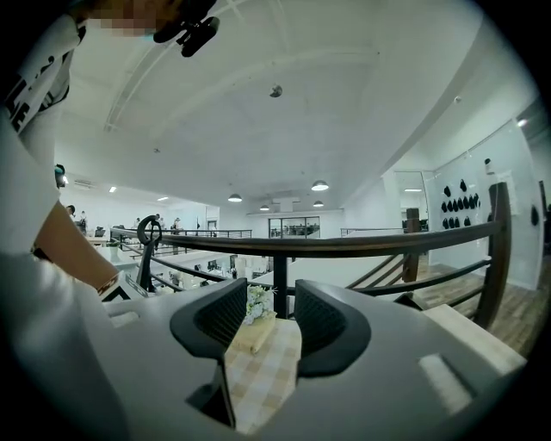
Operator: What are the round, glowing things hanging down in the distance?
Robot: Ceiling lamps
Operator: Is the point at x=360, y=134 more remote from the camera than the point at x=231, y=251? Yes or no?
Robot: yes
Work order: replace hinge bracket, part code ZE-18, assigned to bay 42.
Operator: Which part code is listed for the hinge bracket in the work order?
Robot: The part code listed for the hinge bracket is ZE-18.
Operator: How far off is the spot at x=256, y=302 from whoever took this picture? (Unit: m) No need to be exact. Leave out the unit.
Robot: 0.4
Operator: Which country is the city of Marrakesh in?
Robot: Morocco
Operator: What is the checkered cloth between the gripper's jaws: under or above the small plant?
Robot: Under
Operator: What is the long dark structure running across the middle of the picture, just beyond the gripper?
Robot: A railing
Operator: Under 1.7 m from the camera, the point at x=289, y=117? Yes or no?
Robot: no
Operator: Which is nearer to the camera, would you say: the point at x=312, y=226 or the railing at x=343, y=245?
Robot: railing at x=343, y=245
